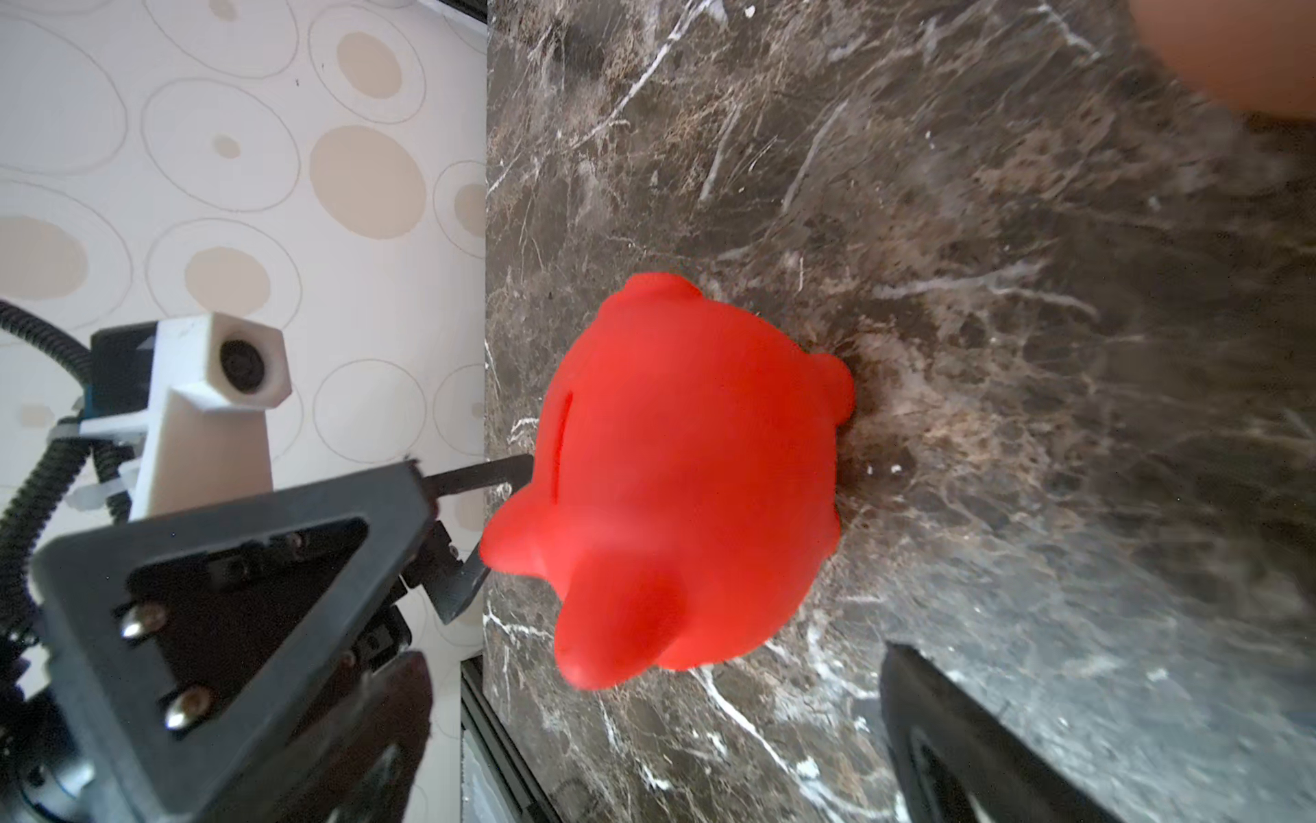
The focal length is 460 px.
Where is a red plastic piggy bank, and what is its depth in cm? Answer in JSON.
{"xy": [674, 521], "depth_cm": 11.9}
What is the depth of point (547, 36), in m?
0.37
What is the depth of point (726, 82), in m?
0.22
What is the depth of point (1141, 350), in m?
0.11
